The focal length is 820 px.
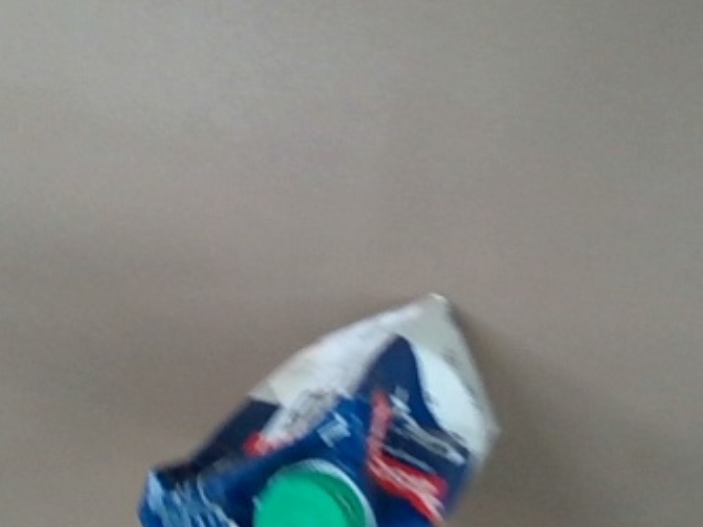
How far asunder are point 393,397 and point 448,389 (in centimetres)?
4.8

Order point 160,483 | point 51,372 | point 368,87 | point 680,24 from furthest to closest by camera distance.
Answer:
1. point 51,372
2. point 368,87
3. point 680,24
4. point 160,483

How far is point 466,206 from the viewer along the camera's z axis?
40.3 centimetres

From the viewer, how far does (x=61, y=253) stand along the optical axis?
18.47 inches

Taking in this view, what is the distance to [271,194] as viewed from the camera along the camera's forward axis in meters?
0.431

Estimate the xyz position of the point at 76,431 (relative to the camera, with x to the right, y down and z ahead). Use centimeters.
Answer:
(-16.2, 9.9, 47.2)

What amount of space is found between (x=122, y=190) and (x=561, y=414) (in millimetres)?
265

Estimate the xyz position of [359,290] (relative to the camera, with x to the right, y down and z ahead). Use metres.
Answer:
(0.004, 0.014, 0.420)

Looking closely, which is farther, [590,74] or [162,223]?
[162,223]

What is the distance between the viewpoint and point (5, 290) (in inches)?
18.95

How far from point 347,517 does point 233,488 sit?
0.035 m

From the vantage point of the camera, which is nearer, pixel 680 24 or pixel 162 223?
pixel 680 24

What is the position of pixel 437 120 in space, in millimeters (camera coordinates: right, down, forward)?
(42, -70, 405)

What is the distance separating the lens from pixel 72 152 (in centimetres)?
46.4

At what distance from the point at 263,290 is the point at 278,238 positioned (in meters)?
0.029

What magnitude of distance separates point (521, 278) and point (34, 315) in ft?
0.926

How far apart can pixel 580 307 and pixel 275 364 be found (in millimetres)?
160

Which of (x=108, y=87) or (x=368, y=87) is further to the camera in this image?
(x=108, y=87)

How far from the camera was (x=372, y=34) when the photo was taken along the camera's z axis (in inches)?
16.23

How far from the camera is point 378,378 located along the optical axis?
10.28 inches

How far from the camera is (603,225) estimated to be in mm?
385

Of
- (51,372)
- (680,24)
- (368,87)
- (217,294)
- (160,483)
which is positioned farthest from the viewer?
(51,372)

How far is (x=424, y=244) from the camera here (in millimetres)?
409
